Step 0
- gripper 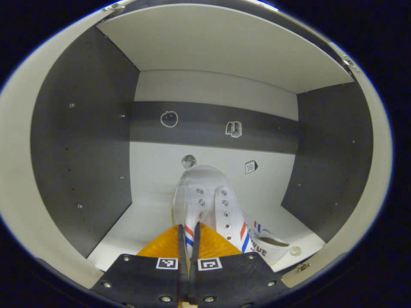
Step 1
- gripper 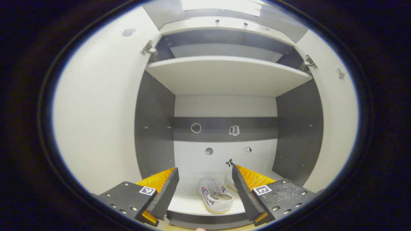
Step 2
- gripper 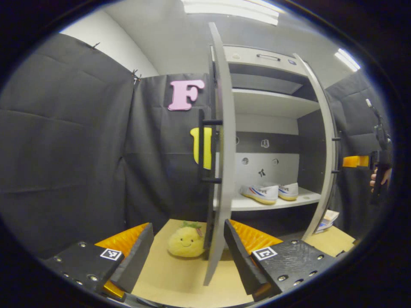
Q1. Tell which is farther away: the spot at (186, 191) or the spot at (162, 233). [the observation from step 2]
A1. The spot at (186, 191), I'd say.

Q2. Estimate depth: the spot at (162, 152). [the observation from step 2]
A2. That's 102.8 cm.

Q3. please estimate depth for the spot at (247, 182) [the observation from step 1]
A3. Maybe 8.2 cm.

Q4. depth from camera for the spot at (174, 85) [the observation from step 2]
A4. Depth: 110.6 cm.

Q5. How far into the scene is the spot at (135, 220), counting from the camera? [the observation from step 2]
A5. It's roughly 93.9 cm from the lens.

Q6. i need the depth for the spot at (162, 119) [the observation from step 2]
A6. Depth: 105.3 cm.

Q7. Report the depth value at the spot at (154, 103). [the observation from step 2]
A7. The depth is 107.5 cm.

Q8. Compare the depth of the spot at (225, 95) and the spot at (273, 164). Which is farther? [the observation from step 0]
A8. The spot at (273, 164), by depth.

